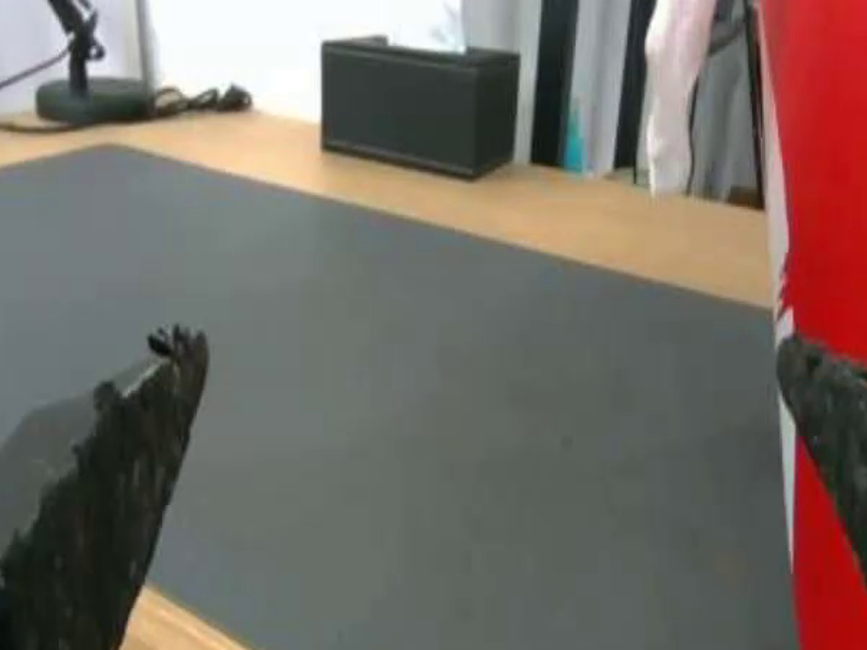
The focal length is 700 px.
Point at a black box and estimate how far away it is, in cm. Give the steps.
Location: (425, 109)
Endpoints: (322, 96), (515, 117)
Apparent span = √((515 − 322)² + (117 − 96)²) = 194 px
Actual span ≈ 22.3 cm
Depth = focal length × actual span / apparent span = 700 × 22.3 / 194 = 80.5 cm
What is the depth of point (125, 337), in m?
0.434
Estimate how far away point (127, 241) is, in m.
0.557
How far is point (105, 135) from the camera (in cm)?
82.7
